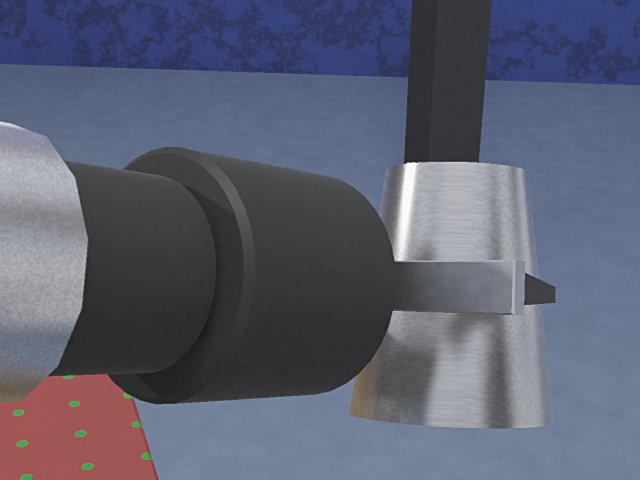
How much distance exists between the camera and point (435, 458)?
159.3 centimetres

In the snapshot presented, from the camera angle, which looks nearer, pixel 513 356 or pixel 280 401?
pixel 513 356

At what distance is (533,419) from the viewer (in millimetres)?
335

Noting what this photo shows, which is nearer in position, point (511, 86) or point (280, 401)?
point (280, 401)

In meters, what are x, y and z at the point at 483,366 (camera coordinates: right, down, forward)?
(0.052, 0.040, 0.330)

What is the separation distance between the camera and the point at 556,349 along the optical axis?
189.9 cm

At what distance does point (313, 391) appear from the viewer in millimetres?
286

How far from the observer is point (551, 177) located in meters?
2.702

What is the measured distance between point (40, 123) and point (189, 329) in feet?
9.656

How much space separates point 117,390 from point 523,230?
305mm

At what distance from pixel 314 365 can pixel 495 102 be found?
3.124 metres

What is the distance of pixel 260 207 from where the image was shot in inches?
9.71

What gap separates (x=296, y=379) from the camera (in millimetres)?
269

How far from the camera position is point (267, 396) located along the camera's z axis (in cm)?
27.6

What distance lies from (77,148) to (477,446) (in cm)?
163.4

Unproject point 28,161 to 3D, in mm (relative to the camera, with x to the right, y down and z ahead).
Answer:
(-56, -15, 202)

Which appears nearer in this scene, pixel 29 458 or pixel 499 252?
pixel 499 252

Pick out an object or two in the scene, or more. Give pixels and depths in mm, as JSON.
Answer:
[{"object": "cup", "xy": [458, 348], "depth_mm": 330}]
